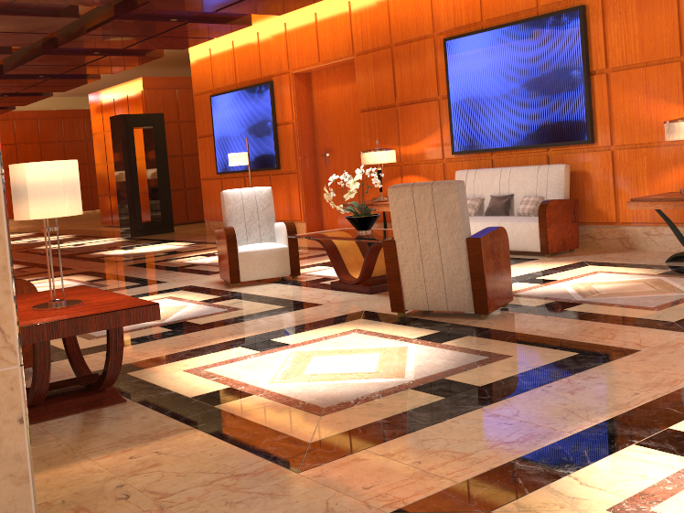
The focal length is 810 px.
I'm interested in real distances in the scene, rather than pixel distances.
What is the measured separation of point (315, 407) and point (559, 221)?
5.29 metres

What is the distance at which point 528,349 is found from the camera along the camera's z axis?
470 centimetres

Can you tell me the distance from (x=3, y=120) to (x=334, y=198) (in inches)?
670

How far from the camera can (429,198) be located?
554cm

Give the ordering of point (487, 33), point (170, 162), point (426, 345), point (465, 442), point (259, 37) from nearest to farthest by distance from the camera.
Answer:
1. point (465, 442)
2. point (426, 345)
3. point (487, 33)
4. point (259, 37)
5. point (170, 162)

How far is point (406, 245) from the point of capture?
573 cm

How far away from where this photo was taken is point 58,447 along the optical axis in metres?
3.56

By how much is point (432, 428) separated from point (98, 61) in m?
12.1

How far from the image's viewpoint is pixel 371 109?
11328 millimetres

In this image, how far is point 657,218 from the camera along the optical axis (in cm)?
825

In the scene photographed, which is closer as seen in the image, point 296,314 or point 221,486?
point 221,486

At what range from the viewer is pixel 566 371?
419 centimetres

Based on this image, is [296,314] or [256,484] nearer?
[256,484]

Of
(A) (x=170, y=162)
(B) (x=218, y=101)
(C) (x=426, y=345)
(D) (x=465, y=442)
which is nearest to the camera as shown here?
(D) (x=465, y=442)

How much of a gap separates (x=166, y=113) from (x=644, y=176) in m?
12.9

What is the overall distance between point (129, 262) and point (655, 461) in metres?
9.26

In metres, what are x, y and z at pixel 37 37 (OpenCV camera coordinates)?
(-4.30, -3.10, 11.08)

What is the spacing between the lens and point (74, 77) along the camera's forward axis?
1587 centimetres

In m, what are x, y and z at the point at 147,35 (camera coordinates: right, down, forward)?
(-2.88, -3.28, 11.73)

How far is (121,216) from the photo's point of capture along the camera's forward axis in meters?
16.4

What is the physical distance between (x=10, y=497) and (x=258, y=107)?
11378mm

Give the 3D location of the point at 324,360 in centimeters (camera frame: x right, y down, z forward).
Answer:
(-11, 61, 478)

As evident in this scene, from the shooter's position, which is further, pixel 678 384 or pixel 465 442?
pixel 678 384
